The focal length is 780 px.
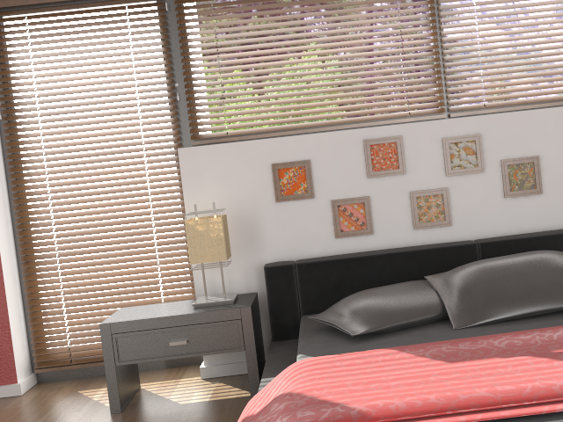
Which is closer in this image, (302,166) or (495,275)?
(495,275)

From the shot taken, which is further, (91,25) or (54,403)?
(91,25)

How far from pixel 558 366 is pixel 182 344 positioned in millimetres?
1861

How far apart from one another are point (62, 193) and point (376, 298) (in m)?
2.01

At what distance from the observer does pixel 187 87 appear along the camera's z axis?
430 cm

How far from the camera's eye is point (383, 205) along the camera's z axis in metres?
4.02

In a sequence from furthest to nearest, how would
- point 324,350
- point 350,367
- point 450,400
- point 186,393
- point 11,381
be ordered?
point 11,381 > point 186,393 > point 324,350 > point 350,367 > point 450,400

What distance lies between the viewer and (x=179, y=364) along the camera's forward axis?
4.44 m

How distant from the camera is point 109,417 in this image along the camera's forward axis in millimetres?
3655

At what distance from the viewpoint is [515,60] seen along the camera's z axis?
427 cm

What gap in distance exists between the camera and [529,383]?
2.18 metres

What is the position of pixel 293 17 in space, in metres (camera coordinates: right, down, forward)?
(0.07, -1.06, 4.25)

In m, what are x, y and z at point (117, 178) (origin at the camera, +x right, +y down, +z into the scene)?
(-0.89, -0.18, 4.35)

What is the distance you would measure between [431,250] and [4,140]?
2.37 meters

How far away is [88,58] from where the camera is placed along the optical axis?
4.31 meters

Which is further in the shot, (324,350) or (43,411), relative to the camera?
(43,411)

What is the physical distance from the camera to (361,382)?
2.41 metres

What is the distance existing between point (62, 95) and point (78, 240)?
0.80 m

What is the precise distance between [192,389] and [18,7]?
2256mm

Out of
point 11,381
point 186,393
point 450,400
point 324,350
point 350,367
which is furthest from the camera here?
point 11,381

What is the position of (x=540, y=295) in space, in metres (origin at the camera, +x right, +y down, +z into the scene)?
(1.08, 0.35, 3.18)

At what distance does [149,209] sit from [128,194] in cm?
14

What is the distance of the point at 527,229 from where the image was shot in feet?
13.1
